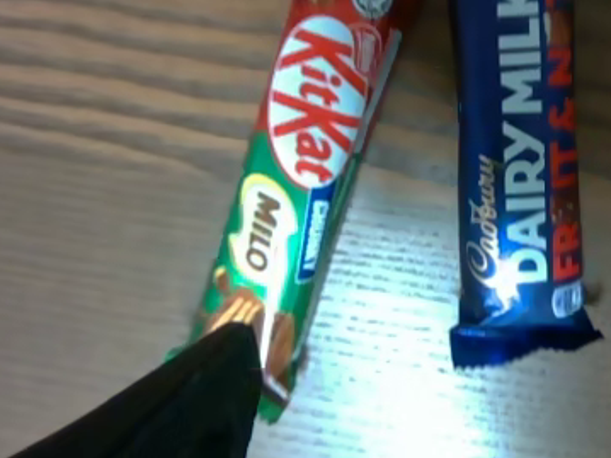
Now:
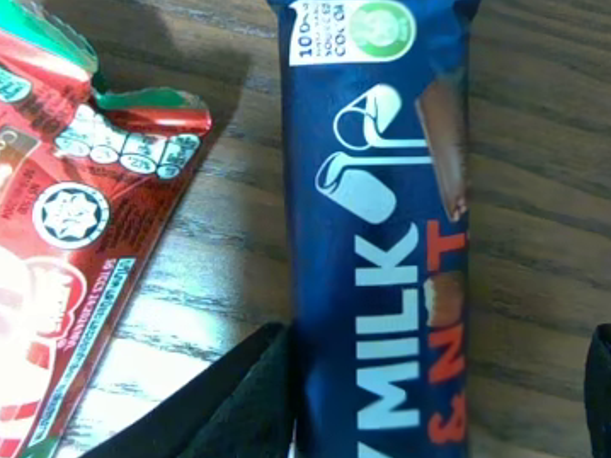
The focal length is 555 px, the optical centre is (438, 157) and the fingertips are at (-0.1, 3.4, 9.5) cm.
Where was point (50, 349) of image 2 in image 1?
[365, 84]
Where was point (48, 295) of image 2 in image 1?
[364, 47]
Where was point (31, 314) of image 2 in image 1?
[356, 59]
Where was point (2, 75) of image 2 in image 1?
out of view
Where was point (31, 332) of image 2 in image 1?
[357, 71]
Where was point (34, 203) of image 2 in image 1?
out of view
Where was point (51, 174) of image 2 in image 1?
out of view
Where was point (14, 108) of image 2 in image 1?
out of view
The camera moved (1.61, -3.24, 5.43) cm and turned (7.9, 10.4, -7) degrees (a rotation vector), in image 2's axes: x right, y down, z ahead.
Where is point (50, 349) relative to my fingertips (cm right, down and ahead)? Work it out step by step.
In image 1: (365, 84)
Lens distortion: small
Corrected for the turn = (365, 84) rotated by (-7.9, -10.4, 7) degrees = (265, 145)
Disparity in x = 265 - 50 = 215 px
Pixels from centre = 265 - 438 = -173 px
Depth = (focal length * move right - pixels from centre * move ahead) / disparity = (555 * 1.61 - (-173) * 5.43) / 215 = (893.55 - (-939.39)) / 215 = 1832.94 / 215 = 8.5 cm
Right of the camera = (x - centre x) * depth / focal length = (50 - 438) * 8.5 / 555 = -5.9 cm
Down from the camera = (y - centre y) * depth / focal length = (349 - 157) * 8.5 / 555 = 2.9 cm
Offset = (right, down, depth) - fingertips = (-5.9, 2.9, 8.5) - (-0.1, 3.4, 9.5) = (-5.8, -0.5, -1.0) cm
Would the fingertips close on that exact spot? no
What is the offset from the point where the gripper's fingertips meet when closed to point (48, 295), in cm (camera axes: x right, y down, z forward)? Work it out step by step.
In image 1: (364, 47)
Lens distortion: small
Corrected for the turn = (364, 47) rotated by (-7.9, -10.4, 7) degrees = (270, 108)
Disparity in x = 270 - 48 = 222 px
Pixels from centre = 270 - 438 = -168 px
Depth = (focal length * move right - pixels from centre * move ahead) / disparity = (555 * 1.61 - (-168) * 5.43) / 222 = (893.55 - (-912.24)) / 222 = 1805.79 / 222 = 8.1 cm
Right of the camera = (x - centre x) * depth / focal length = (48 - 438) * 8.1 / 555 = -5.7 cm
Down from the camera = (y - centre y) * depth / focal length = (295 - 157) * 8.1 / 555 = 2.0 cm
Offset = (right, down, depth) - fingertips = (-5.7, 2.0, 8.1) - (-0.1, 3.4, 9.5) = (-5.6, -1.4, -1.4) cm
Would the fingertips close on that exact spot? no
